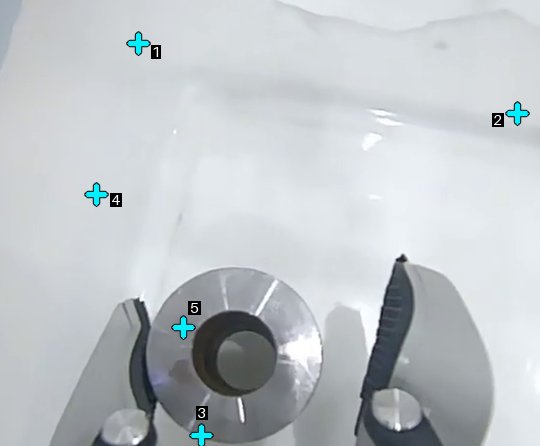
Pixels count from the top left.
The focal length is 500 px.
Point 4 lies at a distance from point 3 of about 10 cm.
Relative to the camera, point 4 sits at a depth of 17 cm.
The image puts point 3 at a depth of 9 cm.
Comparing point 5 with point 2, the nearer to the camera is point 5.
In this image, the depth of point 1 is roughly 17 cm.
